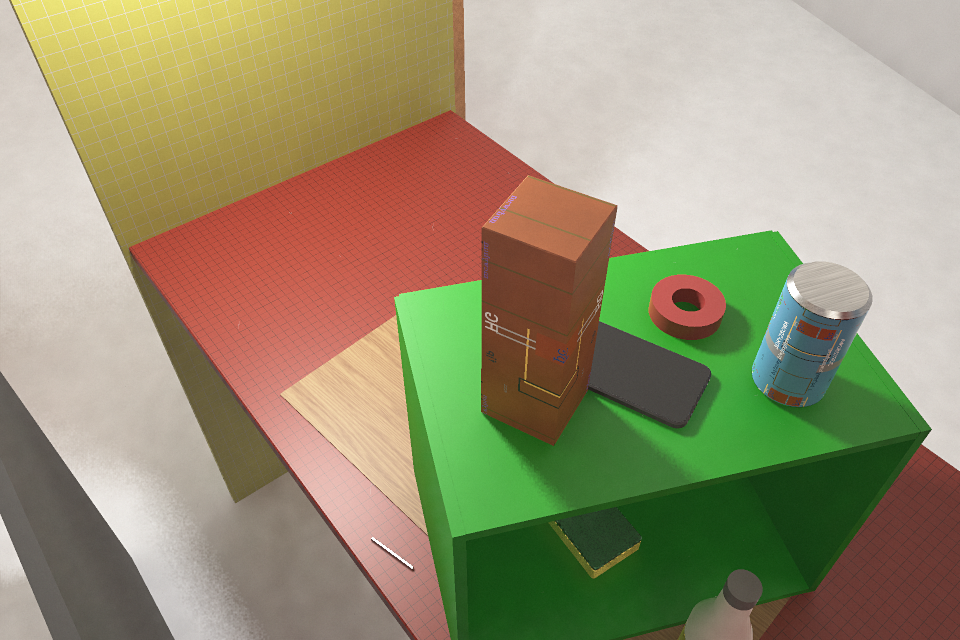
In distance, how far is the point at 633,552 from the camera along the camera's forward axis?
93.7cm

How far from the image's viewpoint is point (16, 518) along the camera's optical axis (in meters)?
0.789

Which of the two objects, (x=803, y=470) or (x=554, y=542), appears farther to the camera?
(x=554, y=542)

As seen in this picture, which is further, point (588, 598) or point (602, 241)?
point (588, 598)

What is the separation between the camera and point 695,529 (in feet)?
3.149

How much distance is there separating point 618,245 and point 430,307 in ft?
2.087

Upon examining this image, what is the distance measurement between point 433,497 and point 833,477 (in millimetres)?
422

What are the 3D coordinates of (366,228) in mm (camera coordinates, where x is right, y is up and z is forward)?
(-198, 160, 1368)

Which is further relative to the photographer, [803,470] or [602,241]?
[803,470]

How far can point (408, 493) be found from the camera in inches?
39.63

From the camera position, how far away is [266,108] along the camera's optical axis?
134.7 centimetres

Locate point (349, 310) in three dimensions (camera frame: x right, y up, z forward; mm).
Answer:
(-206, 15, 1233)

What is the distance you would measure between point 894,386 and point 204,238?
108.4 cm

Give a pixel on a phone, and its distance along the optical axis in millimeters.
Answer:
(646,376), 710 millimeters

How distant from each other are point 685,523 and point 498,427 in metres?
0.402

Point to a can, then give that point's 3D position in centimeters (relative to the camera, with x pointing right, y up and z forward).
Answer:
[810, 332], at (26.5, -1.0, 62.7)

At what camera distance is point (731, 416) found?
27.17 inches

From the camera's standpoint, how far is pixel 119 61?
1.146m

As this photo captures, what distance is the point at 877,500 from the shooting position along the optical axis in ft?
2.512
